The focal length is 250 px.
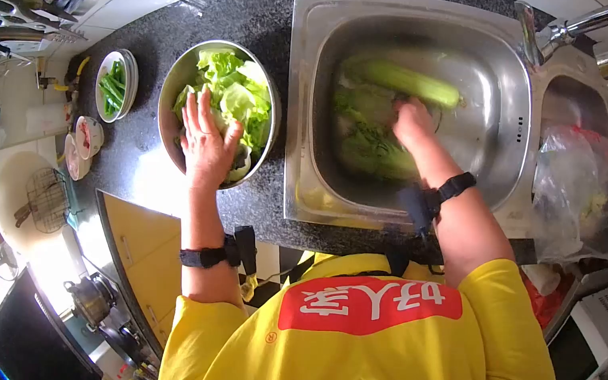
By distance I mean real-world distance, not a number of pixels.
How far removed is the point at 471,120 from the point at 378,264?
1.155 ft

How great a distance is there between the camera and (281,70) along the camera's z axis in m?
0.36

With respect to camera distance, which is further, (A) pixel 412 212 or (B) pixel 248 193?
(B) pixel 248 193

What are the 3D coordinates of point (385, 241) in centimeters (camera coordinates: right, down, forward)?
(14.1, 9.2, 41.1)

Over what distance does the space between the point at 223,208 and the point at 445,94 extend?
49.9 centimetres

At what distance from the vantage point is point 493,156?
0.39 metres

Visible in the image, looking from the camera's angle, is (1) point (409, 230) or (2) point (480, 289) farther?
(1) point (409, 230)

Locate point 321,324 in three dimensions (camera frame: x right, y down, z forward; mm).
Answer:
(15, 131, 214)

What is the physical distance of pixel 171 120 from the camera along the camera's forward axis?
38.1 centimetres

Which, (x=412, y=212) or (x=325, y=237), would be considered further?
(x=325, y=237)

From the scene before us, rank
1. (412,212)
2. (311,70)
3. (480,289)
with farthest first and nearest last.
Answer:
(311,70) → (412,212) → (480,289)

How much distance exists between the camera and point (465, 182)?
284 millimetres

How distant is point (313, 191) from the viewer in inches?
16.05

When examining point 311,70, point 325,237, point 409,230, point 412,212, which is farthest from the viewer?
point 325,237

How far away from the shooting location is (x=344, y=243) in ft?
1.41

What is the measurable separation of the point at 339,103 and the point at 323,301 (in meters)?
0.36

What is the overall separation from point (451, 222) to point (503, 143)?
250 mm

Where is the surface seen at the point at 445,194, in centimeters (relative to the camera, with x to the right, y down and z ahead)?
(18.7, 0.9, 29.0)

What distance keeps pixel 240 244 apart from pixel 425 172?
0.947ft

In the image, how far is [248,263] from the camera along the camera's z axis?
0.35 meters

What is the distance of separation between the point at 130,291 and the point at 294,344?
104.0 cm

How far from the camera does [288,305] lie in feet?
0.80

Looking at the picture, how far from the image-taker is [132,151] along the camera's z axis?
0.53 meters
